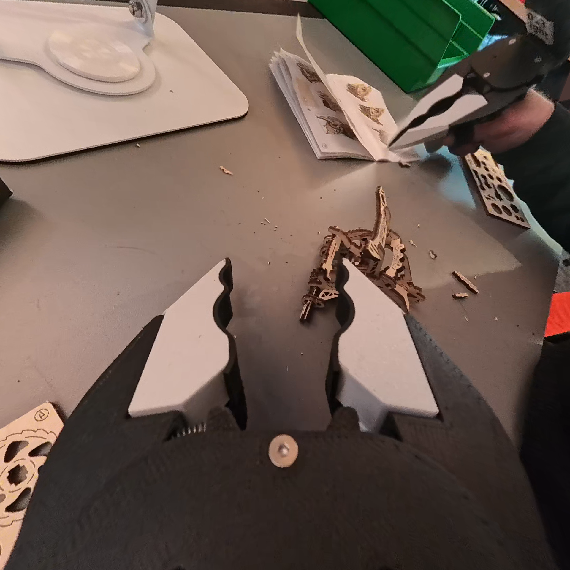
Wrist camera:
Input: Let me know the depth of the green bin seen at (x=401, y=37).
Output: By my estimate, the green bin seen at (x=401, y=37) is 38.2 centimetres from the camera.
Input: Let me know the depth of the booklet seen at (x=339, y=101).
Output: By my estimate, the booklet seen at (x=339, y=101) is 29.4 centimetres from the camera.
Input: Let me know the depth of the surface at (x=459, y=186).
Output: By my estimate, the surface at (x=459, y=186) is 34.6 centimetres from the camera.
Input: Let me know the depth of the surface at (x=76, y=0).
Output: By my estimate, the surface at (x=76, y=0) is 23.3 centimetres from the camera.
